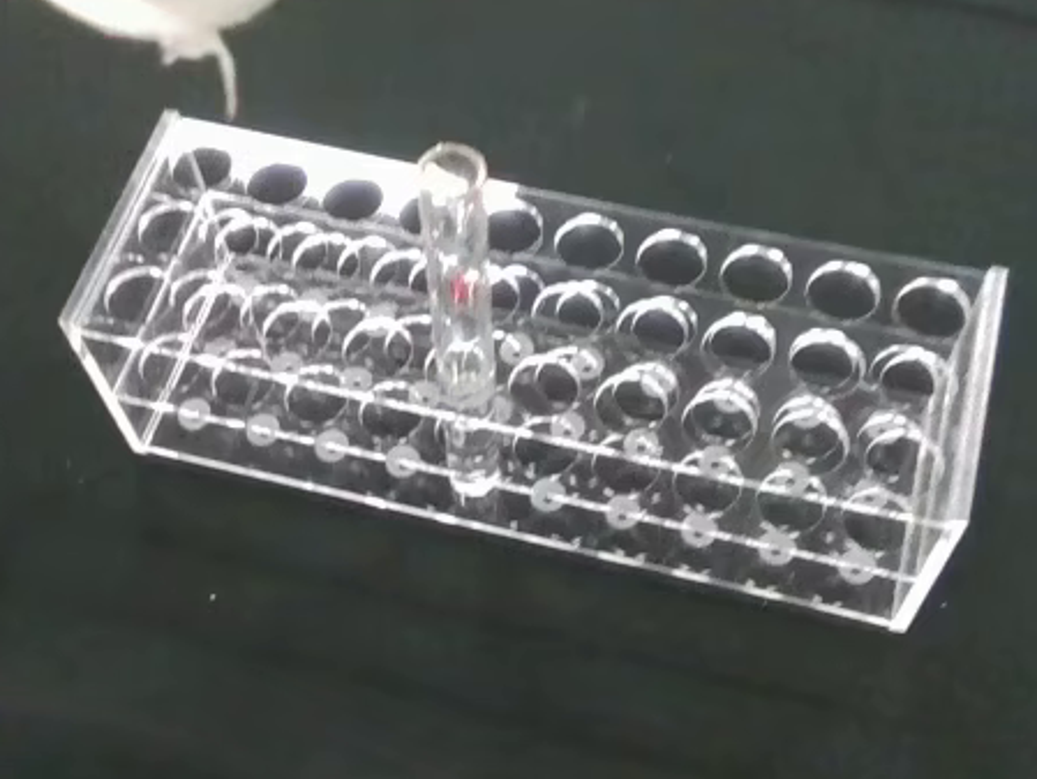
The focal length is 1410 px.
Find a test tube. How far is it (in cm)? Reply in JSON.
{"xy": [451, 172], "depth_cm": 31.9}
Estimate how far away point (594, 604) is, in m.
0.423
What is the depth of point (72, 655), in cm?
42.4
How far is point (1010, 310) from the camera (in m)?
0.463
